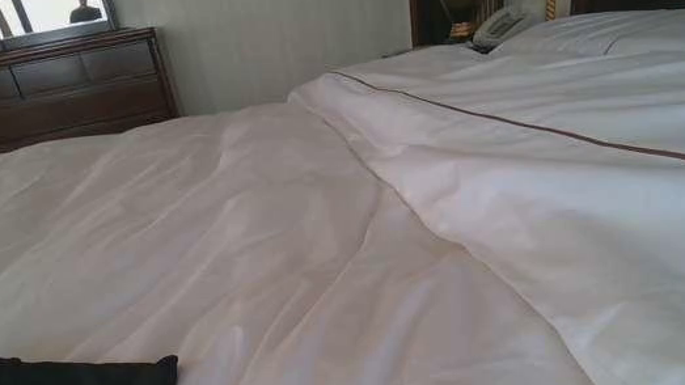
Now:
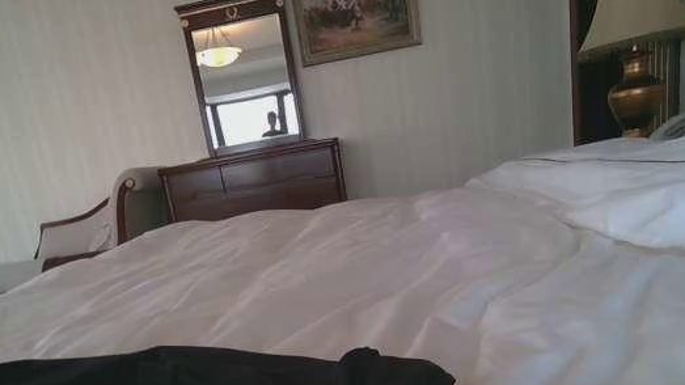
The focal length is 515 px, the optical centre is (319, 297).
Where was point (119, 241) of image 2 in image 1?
out of view
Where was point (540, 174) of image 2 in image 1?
[351, 101]
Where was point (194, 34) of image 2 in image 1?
out of view
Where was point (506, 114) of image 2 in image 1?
out of view
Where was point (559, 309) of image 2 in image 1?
[304, 384]
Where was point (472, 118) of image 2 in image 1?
[306, 1]
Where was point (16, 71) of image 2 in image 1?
out of view
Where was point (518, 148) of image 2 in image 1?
[356, 36]
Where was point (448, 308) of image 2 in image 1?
[188, 364]
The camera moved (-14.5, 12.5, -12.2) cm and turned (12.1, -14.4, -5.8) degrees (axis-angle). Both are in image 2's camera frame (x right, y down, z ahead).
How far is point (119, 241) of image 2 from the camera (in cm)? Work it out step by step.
Match in image 1: out of view, so can't triangulate
Depth by eye ≈ 310.8 cm
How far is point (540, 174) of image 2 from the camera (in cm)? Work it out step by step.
Match in image 1: (351, 101)
Lens distortion: small
With the camera's turn undone = (351, 101) rotated by (-12.1, 14.4, 5.8) degrees = (495, 222)
Parallax in y = 222 − 174 = 48 px
Pixels from centre = 222 − 297 = -75 px
Depth = (focal length × move down − pixels from centre × move ahead) / parallax = (515 × 12.5 − (-75) × (-12.2)) / 48 = (6437.5 − 915) / 48 = 5522.5 / 48 = 115.1 cm
